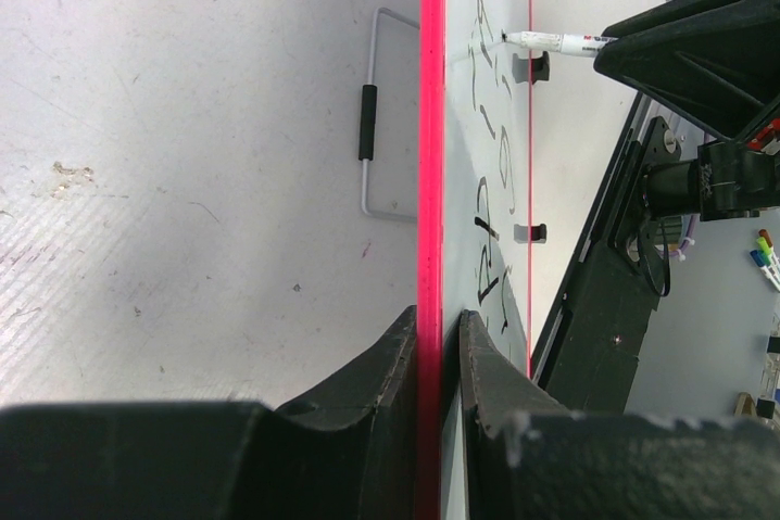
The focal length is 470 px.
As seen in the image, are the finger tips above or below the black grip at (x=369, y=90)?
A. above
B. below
B
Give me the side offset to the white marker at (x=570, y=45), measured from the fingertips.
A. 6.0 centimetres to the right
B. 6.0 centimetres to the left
A
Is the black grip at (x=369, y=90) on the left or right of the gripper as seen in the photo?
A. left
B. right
A
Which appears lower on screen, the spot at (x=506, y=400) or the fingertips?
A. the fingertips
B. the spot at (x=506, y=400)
B
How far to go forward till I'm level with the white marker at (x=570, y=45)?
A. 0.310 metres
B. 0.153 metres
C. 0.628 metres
B
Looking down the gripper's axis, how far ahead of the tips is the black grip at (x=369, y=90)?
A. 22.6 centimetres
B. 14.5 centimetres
A
